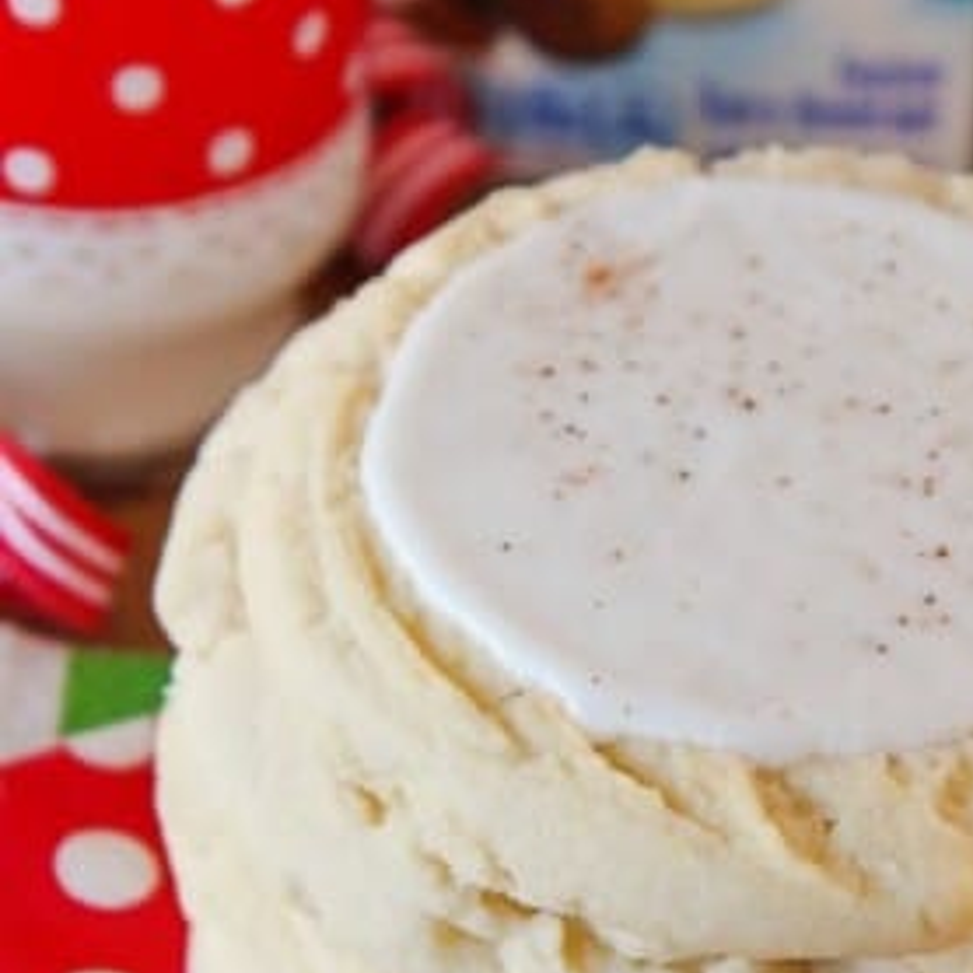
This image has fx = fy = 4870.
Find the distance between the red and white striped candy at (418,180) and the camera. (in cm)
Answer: Depth: 47.7 cm.
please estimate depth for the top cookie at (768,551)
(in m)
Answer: That's 0.372 m.
